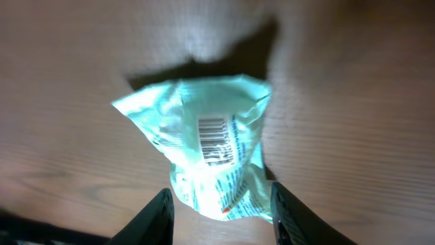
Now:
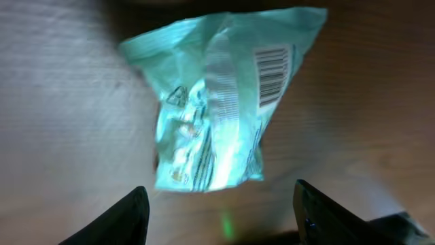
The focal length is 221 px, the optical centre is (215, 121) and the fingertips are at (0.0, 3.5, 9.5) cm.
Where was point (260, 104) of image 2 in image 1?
[208, 163]
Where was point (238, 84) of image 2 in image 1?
[184, 145]
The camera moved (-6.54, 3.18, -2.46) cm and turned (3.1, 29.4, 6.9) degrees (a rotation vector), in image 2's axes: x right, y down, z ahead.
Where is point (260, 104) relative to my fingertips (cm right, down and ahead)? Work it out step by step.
Same point in image 1: (208, 163)
Lens distortion: small
With the camera's turn undone = (208, 163) rotated by (-3.1, -29.4, -6.9) degrees = (88, 192)
Disparity in x = 88 - 260 = -172 px
Pixels from centre = 88 - 215 = -127 px
Depth = (focal length * move right - pixels from centre * move ahead) / disparity = (221 * (-6.54) - (-127) * (-2.46)) / (-172) = (-1445.34 - 312.42) / (-172) = -1757.76 / (-172) = 10.2 cm
Right of the camera = (x - centre x) * depth / focal length = (260 - 215) * 10.2 / 221 = 2.1 cm
Down from the camera = (y - centre y) * depth / focal length = (104 - 121) * 10.2 / 221 = -0.8 cm
Offset = (right, down, depth) - fingertips = (2.1, -0.8, 10.2) - (0.0, 3.5, 9.5) = (2.1, -4.3, 0.7) cm
Is that point where the fingertips would close? no
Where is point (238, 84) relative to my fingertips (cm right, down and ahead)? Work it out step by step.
Same point in image 1: (184, 145)
Lens distortion: small
With the camera's turn undone = (184, 145) rotated by (-3.1, -29.4, -6.9) degrees = (51, 177)
Disparity in x = 51 - 238 = -187 px
Pixels from centre = 51 - 215 = -164 px
Depth = (focal length * move right - pixels from centre * move ahead) / disparity = (221 * (-6.54) - (-164) * (-2.46)) / (-187) = (-1445.34 - 403.44) / (-187) = -1848.78 / (-187) = 9.9 cm
Right of the camera = (x - centre x) * depth / focal length = (238 - 215) * 9.9 / 221 = 1.0 cm
Down from the camera = (y - centre y) * depth / focal length = (84 - 121) * 9.9 / 221 = -1.7 cm
Offset = (right, down, depth) - fingertips = (1.0, -1.7, 9.9) - (0.0, 3.5, 9.5) = (1.0, -5.2, 0.4) cm
Is that point where the fingertips would close? no
